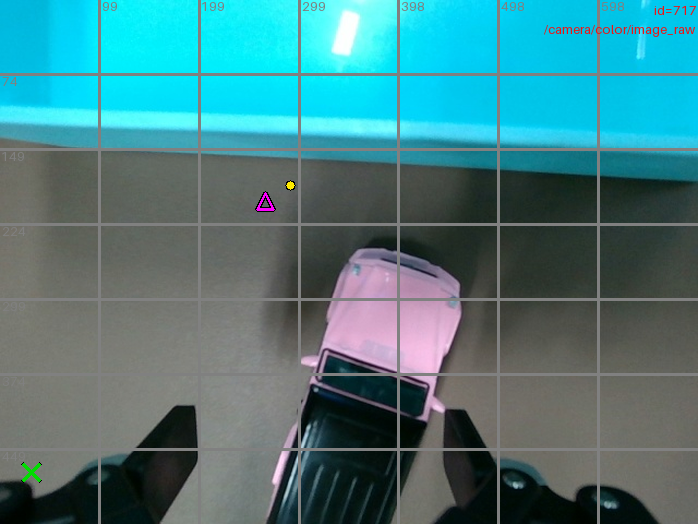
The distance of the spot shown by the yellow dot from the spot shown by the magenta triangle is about 14 millimetres.
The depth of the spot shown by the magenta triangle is 193 millimetres.
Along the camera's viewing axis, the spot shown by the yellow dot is 192 millimetres out.
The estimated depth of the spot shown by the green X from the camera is 217 millimetres.
